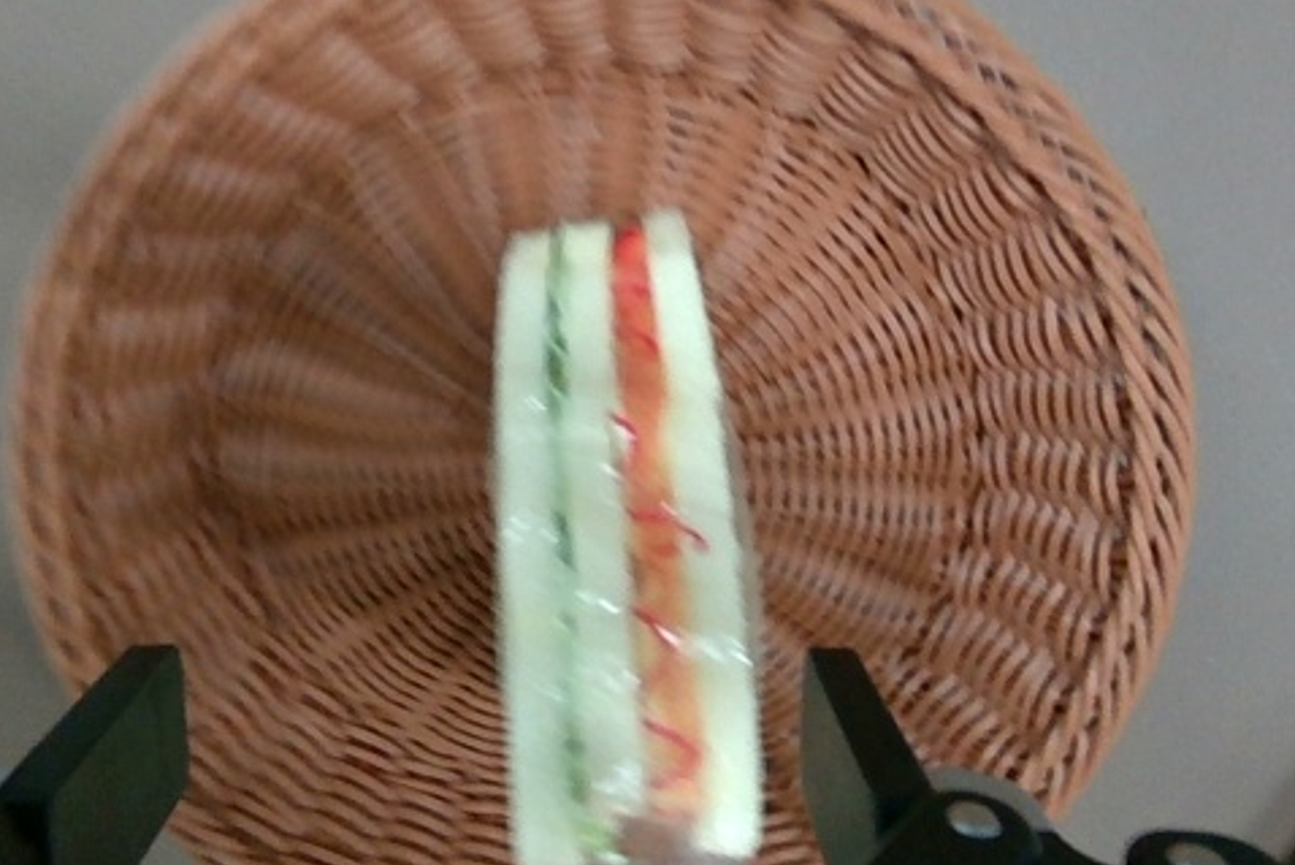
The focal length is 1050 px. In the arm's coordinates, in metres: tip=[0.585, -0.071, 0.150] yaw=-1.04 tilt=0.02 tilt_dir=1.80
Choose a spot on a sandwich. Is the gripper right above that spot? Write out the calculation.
Sandwich: pixel (621, 557)
Where the gripper would land: (523, 538)
Error right in the image ≈ 0.020 m
Error up in the image ≈ -0.003 m
Image right, in the arm's axes = (cos(yaw), sin(yaw)) = (cos(-1.04), sin(-1.04)) = (0.506, -0.862)
Image up, in the arm's axes = (-sin(yaw), cos(yaw)) = (0.862, 0.506)
Move = error right × image right + error up × image up = 0.020 × (0.506, -0.862) + (-0.003) × (0.862, 0.506) = (0.008, -0.019) m
Target = tip + move = (0.585, -0.071) + (0.008, -0.019) = (0.593, -0.090) m
Distance to move = √(0.008² + (-0.019)²) = 0.021 m
Lined up (within 0.02 m)? 0.021 ≥ 0.02, so no
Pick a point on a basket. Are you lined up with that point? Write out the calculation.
Basket: pixel (247, 313)
Where the gripper would land: (523, 538)
Error right in the image ≈ -0.081 m
Error up in the image ≈ 0.035 m
Image right, in the arm's axes = (cos(yaw), sin(yaw)) = (cos(-1.04), sin(-1.04)) = (0.506, -0.862)
Image up, in the arm's axes = (-sin(yaw), cos(yaw)) = (0.862, 0.506)
Move = error right × image right + error up × image up = -0.081 × (0.506, -0.862) + 0.035 × (0.862, 0.506) = (-0.011, 0.088) m
Target = tip + move = (0.585, -0.071) + (-0.011, 0.088) = (0.574, 0.017) m
Distance to move = √((-0.011)² + 0.088²) = 0.089 m
Lined up (within 0.02 m)? 0.089 ≥ 0.02, so no
